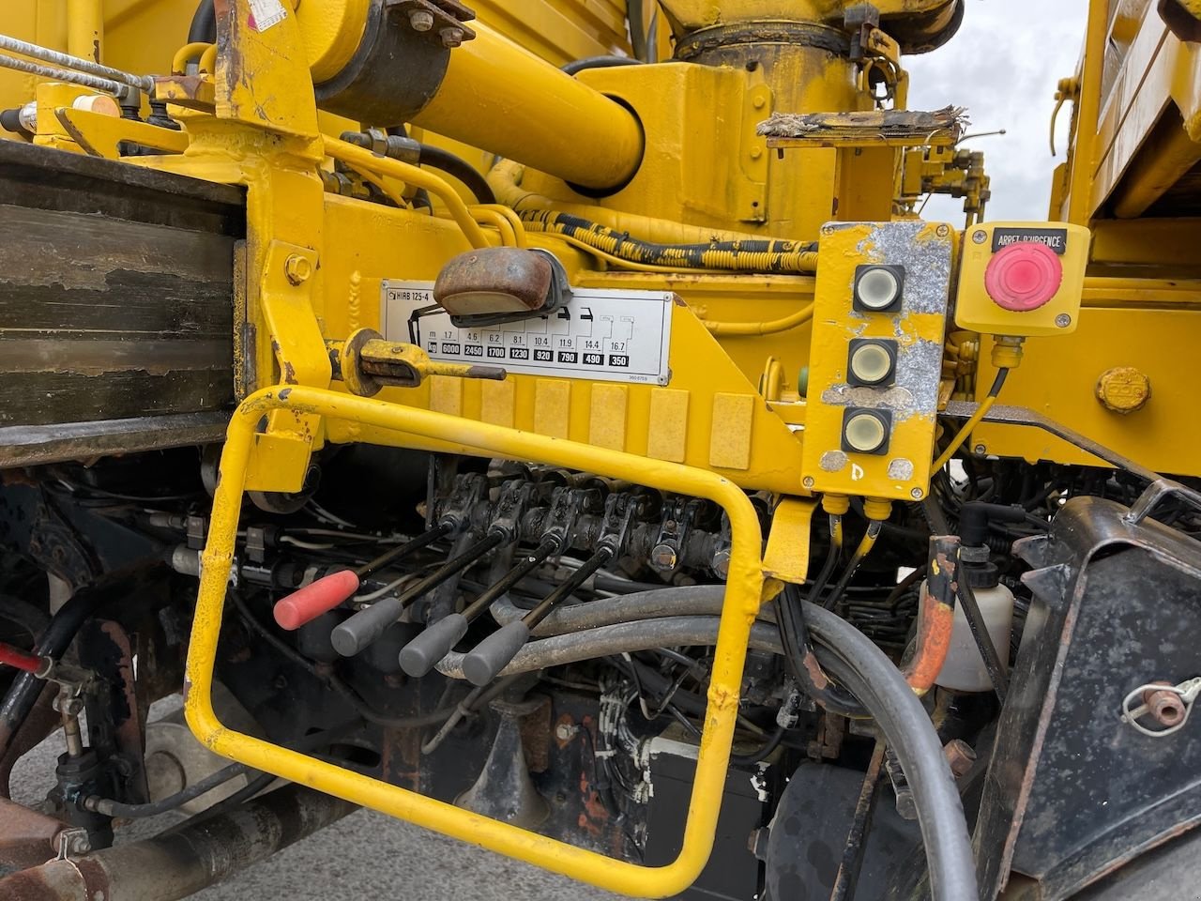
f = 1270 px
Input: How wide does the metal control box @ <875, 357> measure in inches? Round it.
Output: about 4 in
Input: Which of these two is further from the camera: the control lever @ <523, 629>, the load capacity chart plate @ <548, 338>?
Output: the load capacity chart plate
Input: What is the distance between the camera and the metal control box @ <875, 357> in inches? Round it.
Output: about 42 in
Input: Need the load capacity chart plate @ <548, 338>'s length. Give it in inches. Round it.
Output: about 11 in
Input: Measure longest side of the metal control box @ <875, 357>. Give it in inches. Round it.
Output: about 9 in
